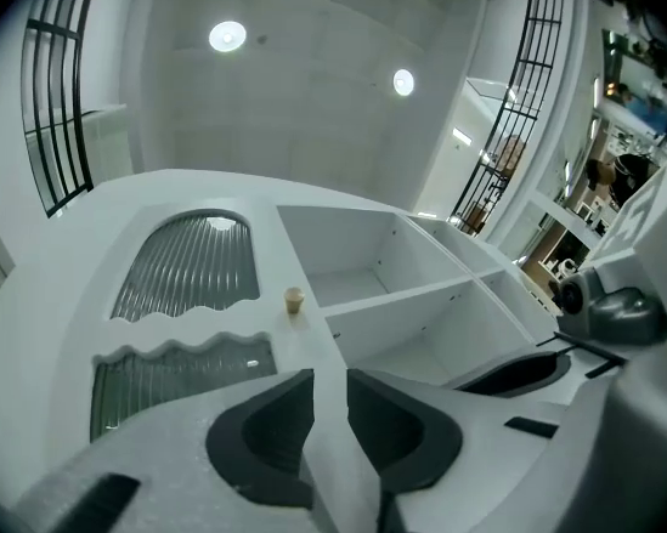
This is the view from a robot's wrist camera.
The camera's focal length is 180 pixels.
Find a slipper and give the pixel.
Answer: slipper not found
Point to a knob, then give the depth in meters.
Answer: column 293, row 300, 0.17 m
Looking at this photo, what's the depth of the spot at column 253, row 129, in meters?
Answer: ~2.87 m
